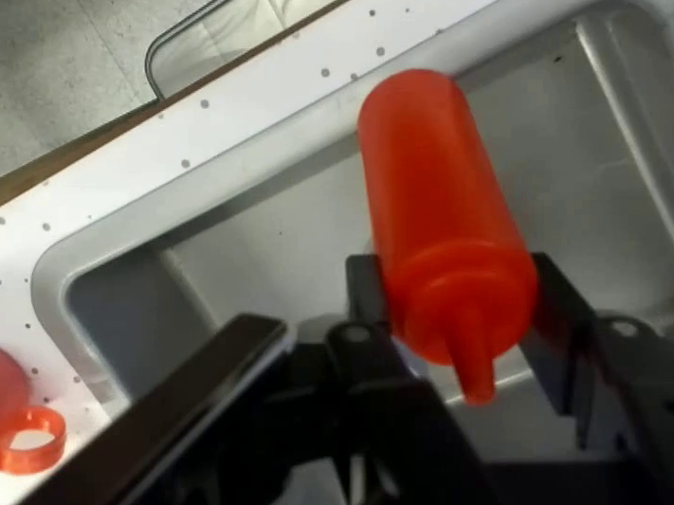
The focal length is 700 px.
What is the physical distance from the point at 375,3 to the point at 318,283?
15.0 centimetres

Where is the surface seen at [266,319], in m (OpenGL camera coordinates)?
(-0.013, -0.012, -0.128)

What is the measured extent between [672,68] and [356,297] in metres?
0.13

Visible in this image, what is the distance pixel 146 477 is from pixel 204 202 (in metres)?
0.17

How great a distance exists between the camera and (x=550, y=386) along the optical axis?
154mm

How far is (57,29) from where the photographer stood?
2.660 ft

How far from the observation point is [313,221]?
12.51 inches

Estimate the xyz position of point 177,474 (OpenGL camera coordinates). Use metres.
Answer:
(-0.021, -0.029, -0.092)

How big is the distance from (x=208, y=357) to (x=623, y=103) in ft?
0.72

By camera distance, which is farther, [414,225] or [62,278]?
[62,278]

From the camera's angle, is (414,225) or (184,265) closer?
(414,225)

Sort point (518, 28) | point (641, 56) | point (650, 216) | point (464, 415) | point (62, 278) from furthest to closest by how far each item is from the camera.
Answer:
1. point (464, 415)
2. point (650, 216)
3. point (62, 278)
4. point (641, 56)
5. point (518, 28)

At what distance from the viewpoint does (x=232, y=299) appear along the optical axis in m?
0.34

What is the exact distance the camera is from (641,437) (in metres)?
0.09

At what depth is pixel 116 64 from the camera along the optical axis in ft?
2.68

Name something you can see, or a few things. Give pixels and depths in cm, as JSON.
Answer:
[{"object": "red sauce bottle", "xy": [430, 176], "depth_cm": 16.7}, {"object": "sink", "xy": [572, 156], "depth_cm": 28.7}]

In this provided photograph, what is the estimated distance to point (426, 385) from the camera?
103 millimetres

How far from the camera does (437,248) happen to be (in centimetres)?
14.7
